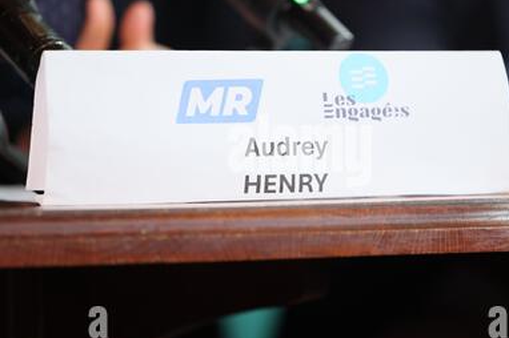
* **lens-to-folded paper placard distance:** 0.76 metres
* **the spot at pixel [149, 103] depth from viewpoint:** 0.75 metres
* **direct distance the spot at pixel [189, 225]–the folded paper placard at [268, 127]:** 0.09 metres
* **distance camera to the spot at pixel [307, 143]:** 0.77 metres
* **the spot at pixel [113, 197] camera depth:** 0.74 metres
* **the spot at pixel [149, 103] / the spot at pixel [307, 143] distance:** 0.10 metres
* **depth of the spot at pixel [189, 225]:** 0.70 metres
